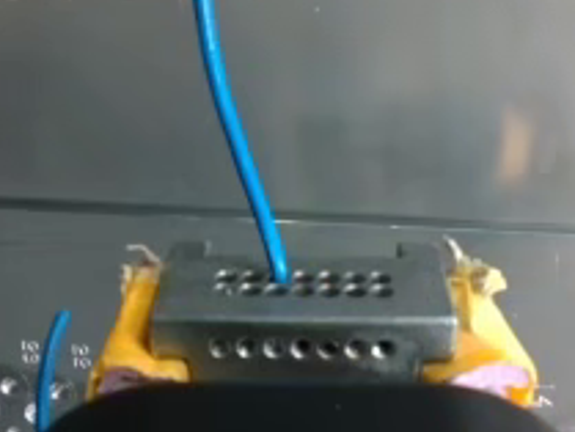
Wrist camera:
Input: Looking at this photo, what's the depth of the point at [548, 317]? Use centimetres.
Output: 24.9 centimeters.
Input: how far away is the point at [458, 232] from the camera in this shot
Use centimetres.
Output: 25.2 centimeters.
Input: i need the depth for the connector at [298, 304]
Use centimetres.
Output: 11.8 centimeters.
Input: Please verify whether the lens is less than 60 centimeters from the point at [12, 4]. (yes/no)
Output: Yes.
